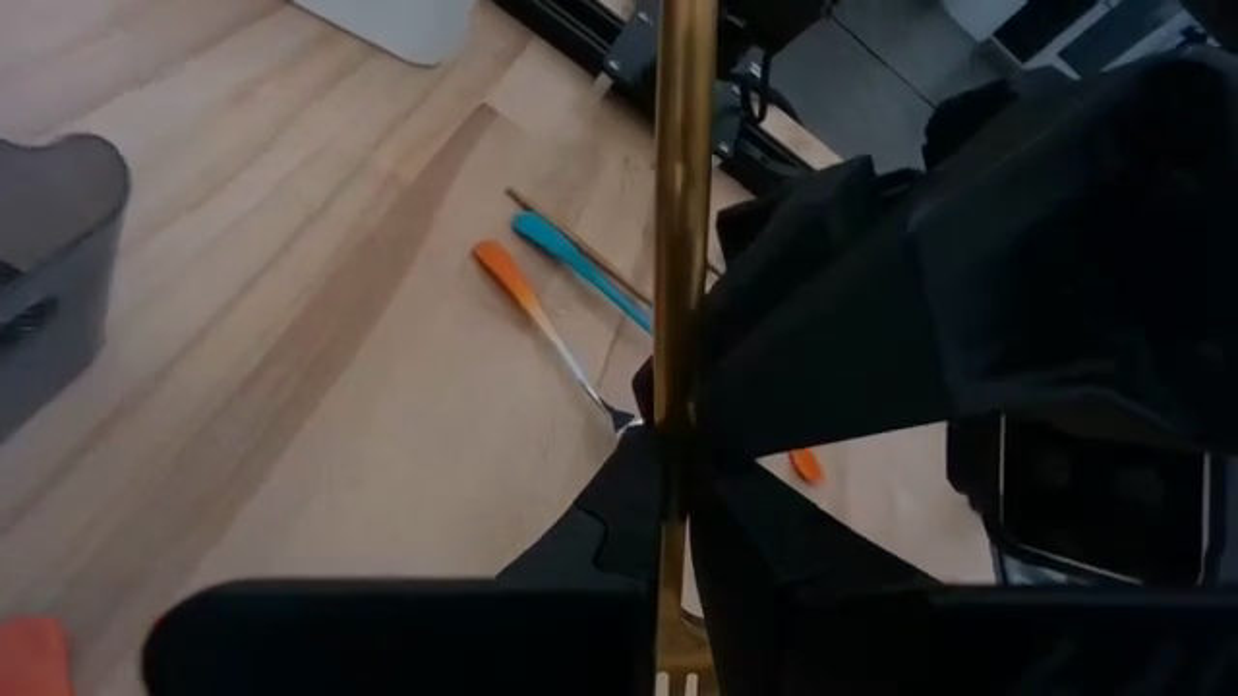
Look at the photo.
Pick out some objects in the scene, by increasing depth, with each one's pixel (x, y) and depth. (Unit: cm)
- gray container: [62, 203], 16.6 cm
- orange handled utensil: [500, 263], 33.6 cm
- blue handled utensil: [532, 227], 36.4 cm

